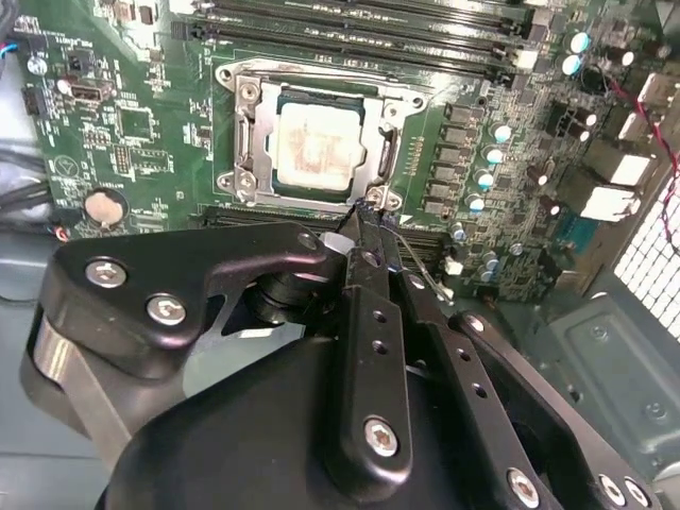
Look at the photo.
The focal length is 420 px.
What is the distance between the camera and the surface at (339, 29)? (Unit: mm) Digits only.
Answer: 188
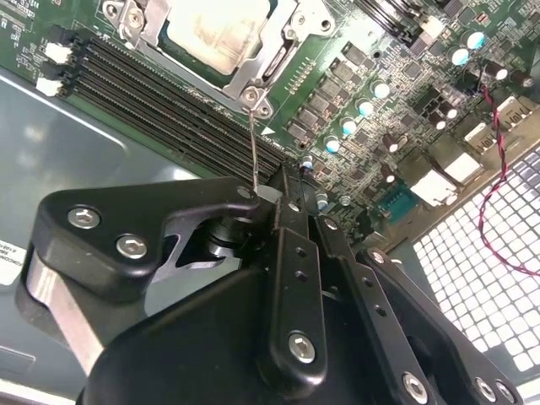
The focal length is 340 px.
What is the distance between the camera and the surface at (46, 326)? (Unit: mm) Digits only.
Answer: 76
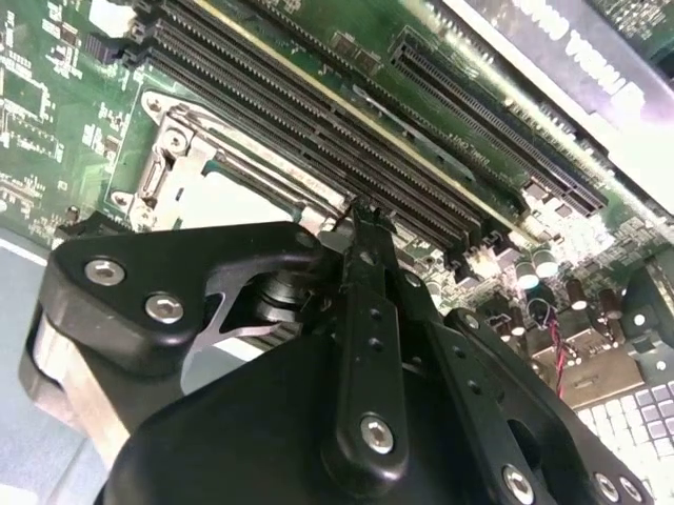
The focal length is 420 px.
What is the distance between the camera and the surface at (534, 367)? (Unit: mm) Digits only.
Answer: 194
